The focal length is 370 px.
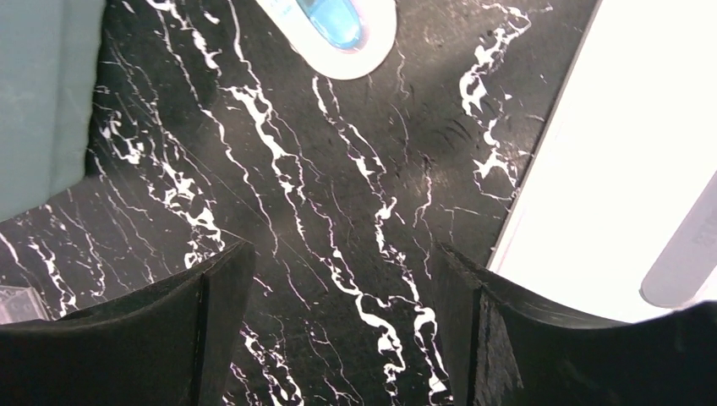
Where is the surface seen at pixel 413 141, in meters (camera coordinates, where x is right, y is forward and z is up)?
(0.039, 0.258, 0.046)

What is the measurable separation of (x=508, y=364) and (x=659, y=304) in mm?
247

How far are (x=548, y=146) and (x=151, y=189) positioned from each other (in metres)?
0.323

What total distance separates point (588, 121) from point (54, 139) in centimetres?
37.8

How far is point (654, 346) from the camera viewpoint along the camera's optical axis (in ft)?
0.135

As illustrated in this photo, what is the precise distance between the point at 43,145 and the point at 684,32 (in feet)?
1.378

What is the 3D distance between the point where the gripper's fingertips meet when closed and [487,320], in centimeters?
7.6

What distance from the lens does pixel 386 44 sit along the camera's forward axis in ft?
0.775

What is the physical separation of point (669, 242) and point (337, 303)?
0.245 m

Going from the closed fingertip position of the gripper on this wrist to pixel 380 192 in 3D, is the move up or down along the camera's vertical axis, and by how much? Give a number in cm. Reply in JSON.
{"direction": "up", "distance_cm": 2.8}

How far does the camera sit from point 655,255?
0.235 m

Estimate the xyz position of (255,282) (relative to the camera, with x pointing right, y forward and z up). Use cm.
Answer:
(-9.6, 33.9, -7.1)

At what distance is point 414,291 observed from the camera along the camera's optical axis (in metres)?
0.304

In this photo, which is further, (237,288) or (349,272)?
(349,272)

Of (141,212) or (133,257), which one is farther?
(133,257)

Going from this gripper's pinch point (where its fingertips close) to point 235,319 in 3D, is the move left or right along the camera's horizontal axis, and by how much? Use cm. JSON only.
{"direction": "left", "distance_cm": 3.5}

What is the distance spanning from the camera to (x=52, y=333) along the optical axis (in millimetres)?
51

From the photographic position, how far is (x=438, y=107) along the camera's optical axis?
0.246 m

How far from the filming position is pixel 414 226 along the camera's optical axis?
0.282 metres

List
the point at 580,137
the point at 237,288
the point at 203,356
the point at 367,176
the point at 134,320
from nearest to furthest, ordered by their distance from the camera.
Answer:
the point at 134,320 < the point at 203,356 < the point at 237,288 < the point at 580,137 < the point at 367,176

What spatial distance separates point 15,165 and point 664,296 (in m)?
0.455

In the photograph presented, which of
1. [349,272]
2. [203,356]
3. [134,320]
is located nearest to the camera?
[134,320]

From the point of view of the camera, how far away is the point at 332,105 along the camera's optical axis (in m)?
0.262

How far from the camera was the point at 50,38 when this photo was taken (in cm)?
23.8

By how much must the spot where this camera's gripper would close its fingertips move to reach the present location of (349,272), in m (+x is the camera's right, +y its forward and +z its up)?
(0.000, 0.162, -0.038)

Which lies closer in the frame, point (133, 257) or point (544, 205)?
point (544, 205)

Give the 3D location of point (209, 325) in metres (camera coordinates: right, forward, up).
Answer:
(-0.042, 0.102, -0.033)
